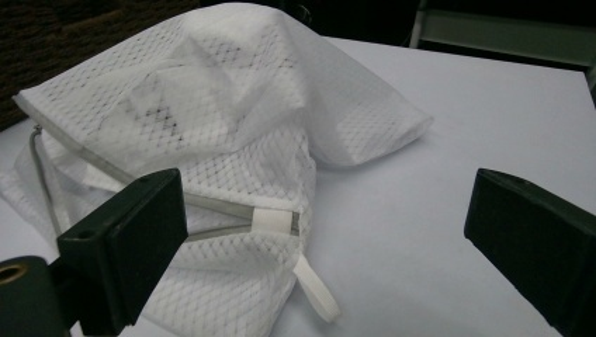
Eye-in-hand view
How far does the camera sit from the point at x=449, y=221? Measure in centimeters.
Maybe 21.2 centimeters.
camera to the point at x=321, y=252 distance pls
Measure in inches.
The point at x=321, y=252 sits about 7.7 inches away.
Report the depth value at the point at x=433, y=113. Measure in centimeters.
30.8 centimeters.
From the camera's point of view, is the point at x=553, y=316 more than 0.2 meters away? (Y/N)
N
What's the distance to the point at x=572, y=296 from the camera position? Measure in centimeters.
I'd say 6.4 centimeters.
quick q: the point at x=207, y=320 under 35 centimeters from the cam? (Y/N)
Y
